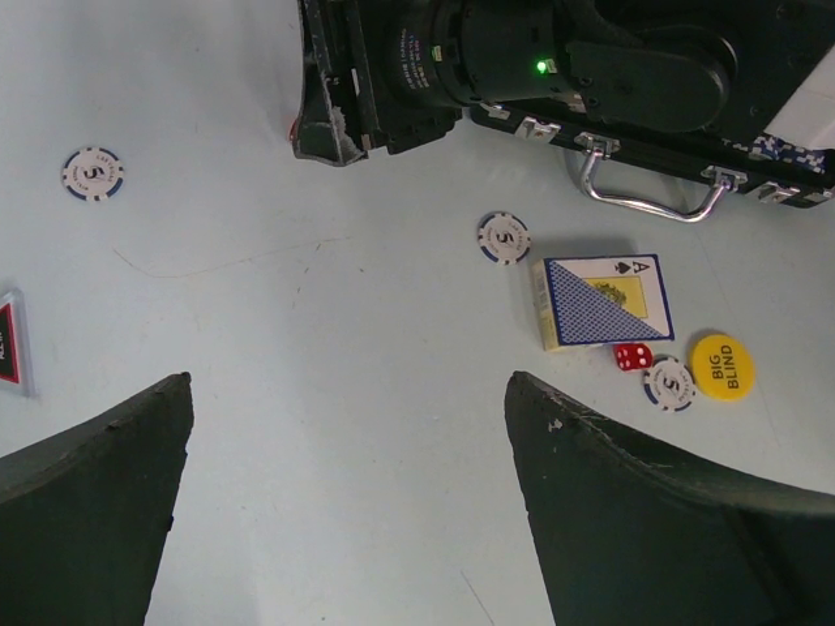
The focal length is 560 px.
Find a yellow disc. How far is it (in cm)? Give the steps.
Position in the image: (723, 365)
Opposite edges: (713, 336), (733, 401)
Apparent span = sqrt((733 - 713)^2 + (401 - 336)^2) = 68 px
Physical span: about 4.9 cm
Distance = focal length * physical span / apparent span = 560 * 4.9 / 68 = 40.4 cm
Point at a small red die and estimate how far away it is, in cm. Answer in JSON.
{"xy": [634, 355], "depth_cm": 40.5}
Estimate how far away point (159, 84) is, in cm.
41.6
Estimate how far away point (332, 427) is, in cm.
37.1
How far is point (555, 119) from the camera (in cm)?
40.8
